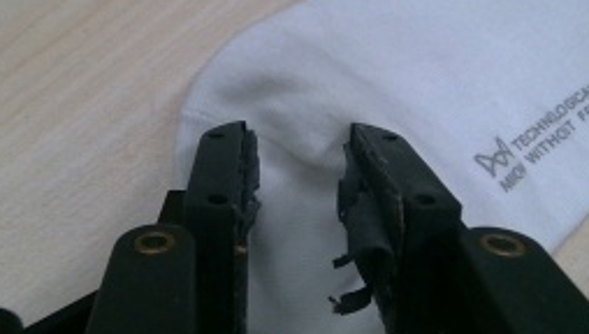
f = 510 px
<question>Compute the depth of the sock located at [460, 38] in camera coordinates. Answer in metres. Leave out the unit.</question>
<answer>0.134</answer>
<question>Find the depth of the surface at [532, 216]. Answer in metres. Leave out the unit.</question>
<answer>0.118</answer>
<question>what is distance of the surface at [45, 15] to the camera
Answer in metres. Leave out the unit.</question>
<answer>0.125</answer>
